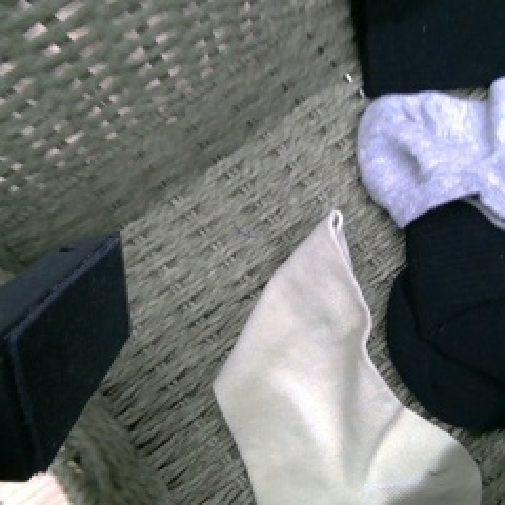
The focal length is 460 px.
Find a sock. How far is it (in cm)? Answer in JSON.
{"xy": [474, 365], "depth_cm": 19.7}
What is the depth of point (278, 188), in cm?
22.3
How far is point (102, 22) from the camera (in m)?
0.162
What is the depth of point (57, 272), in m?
0.079
